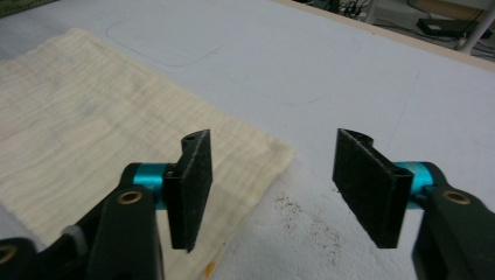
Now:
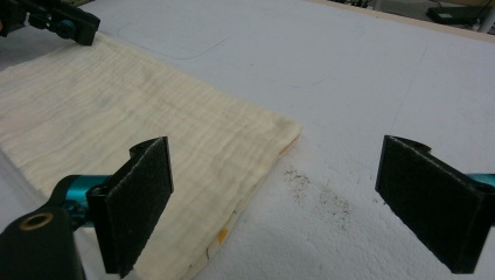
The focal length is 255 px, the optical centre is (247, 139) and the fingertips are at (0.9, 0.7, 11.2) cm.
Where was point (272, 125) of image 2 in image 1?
[265, 148]
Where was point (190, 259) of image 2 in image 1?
out of view
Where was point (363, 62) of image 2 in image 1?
[358, 81]
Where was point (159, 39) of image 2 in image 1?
[150, 43]
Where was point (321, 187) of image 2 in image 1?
[313, 216]
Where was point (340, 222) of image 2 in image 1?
[330, 256]
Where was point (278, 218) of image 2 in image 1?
[268, 250]
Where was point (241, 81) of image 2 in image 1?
[234, 96]
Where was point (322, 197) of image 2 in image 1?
[313, 228]
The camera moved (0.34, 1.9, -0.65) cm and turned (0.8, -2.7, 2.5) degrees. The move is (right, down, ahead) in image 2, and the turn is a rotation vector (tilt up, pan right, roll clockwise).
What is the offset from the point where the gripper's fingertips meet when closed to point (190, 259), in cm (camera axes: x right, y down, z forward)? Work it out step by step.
Match in image 1: out of view, so can't triangulate
Depth ≈ 14.1 cm
Right of the camera = (x - centre x) × depth / focal length = (190 - 247) × 14.1 / 255 = -3.2 cm
Down from the camera = (y - centre y) × depth / focal length = (259 - 139) × 14.1 / 255 = 6.6 cm
Offset = (right, down, depth) - fingertips = (-3.2, 6.6, 14.1) - (0.9, 0.7, 11.2) = (-4.1, 5.9, 2.9) cm
Is that point where the fingertips would close? no
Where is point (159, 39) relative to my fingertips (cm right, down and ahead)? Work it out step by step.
Match in image 1: (150, 43)
Lens distortion: small
With the camera's turn undone = (150, 43) rotated by (-0.8, 2.7, -2.5) degrees = (160, 53)
Disparity in y = 53 - 39 = 14 px
Pixels from centre = 53 - 139 = -86 px
Depth = (focal length × move down - pixels from centre × move ahead) / disparity = (255 × 1.9 - (-86) × (-0.65)) / 14 = (484.5 - 55.9) / 14 = 428.6 / 14 = 30.6 cm
Right of the camera ≈ -10.6 cm
Down from the camera ≈ -12.2 cm
Offset = (right, down, depth) - fingertips = (-10.6, -12.2, 30.6) - (0.9, 0.7, 11.2) = (-11.5, -12.9, 19.4) cm
Is that point where the fingertips would close? no
